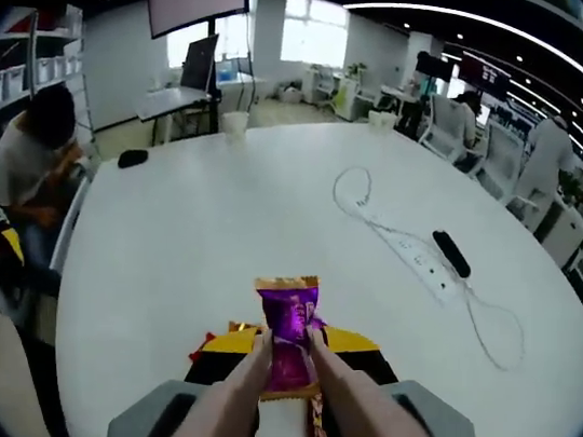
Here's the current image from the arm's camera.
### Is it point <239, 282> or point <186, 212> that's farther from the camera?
point <186, 212>

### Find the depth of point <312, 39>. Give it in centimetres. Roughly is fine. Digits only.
386

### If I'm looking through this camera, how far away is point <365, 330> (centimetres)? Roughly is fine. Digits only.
25

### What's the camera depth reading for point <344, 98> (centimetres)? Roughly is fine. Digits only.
352

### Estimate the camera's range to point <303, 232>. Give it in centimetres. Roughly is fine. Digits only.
38

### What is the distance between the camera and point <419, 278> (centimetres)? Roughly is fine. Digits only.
32

